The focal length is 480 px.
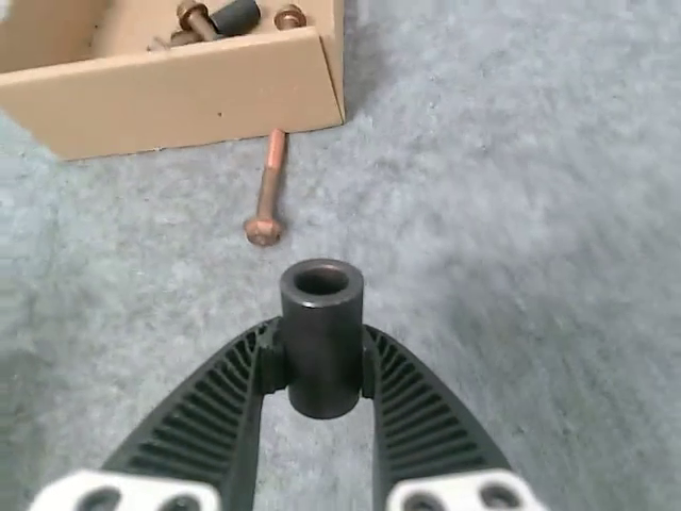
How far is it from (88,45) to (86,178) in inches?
4.45

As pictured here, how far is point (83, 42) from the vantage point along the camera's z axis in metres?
0.341

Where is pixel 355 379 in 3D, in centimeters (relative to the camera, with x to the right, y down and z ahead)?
(0.1, 3.2, 12.5)

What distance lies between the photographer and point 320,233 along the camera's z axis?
0.847ft

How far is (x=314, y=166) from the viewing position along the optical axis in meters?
0.278

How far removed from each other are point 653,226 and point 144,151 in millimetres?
289

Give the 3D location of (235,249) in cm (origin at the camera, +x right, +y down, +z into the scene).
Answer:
(-6.3, -0.3, 26.3)

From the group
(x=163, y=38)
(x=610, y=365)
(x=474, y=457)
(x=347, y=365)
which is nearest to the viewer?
(x=474, y=457)

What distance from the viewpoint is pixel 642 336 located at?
210 millimetres

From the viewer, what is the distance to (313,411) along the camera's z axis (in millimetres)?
127

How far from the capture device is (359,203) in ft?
0.859

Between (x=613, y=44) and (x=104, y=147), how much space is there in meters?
0.310

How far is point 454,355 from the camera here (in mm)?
220

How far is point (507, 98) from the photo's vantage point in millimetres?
274

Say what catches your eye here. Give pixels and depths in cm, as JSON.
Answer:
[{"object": "bolt", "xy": [264, 192], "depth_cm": 26.2}, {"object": "box", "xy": [161, 89], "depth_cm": 25.5}, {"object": "dark sleeve", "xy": [320, 331], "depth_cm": 11.3}]

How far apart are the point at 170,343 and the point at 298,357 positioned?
15.1 cm

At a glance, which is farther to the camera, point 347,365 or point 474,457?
point 347,365

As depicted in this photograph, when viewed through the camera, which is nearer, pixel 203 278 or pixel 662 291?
pixel 662 291
